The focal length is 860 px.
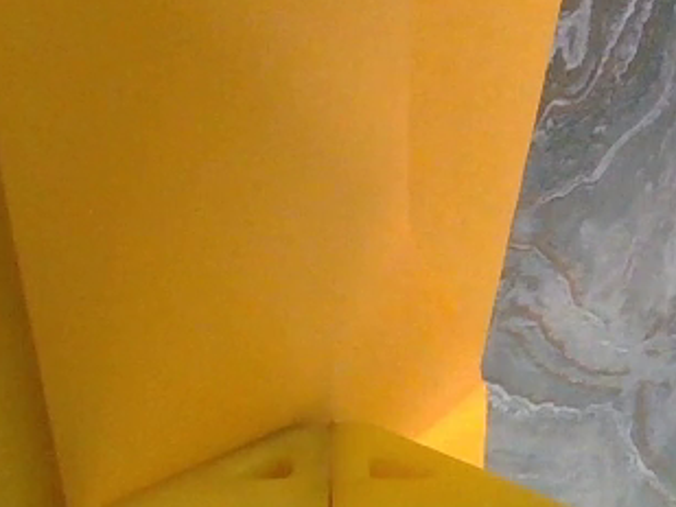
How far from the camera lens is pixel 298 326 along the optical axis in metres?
0.09

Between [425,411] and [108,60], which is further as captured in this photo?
[425,411]

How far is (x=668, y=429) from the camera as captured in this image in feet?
0.54

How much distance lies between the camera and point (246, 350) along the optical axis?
0.268 ft

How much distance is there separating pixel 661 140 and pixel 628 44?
0.068 feet

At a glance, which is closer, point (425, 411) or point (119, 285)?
point (119, 285)

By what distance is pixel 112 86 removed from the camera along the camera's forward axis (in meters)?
0.06

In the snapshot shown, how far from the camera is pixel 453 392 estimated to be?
0.11 metres

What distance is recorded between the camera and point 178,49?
6.5 centimetres

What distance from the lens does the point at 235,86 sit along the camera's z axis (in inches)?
2.74

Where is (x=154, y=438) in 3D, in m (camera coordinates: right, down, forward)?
(-0.016, 0.016, 0.078)

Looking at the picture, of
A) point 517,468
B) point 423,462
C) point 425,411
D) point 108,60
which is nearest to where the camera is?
point 108,60

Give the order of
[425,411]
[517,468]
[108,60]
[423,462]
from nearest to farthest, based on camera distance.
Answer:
[108,60], [423,462], [425,411], [517,468]

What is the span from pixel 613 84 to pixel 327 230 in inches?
2.00

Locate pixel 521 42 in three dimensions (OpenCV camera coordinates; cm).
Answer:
(2.1, -2.4, 9.5)

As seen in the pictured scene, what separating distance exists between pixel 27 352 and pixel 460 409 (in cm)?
6.0

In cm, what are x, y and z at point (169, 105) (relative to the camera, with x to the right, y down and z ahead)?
(-1.3, -1.2, 6.6)

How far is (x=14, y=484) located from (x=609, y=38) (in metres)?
0.08

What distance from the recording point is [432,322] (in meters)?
0.10

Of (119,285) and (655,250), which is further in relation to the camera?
(655,250)

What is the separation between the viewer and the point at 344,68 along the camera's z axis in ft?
0.25

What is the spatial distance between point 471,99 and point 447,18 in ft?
0.04
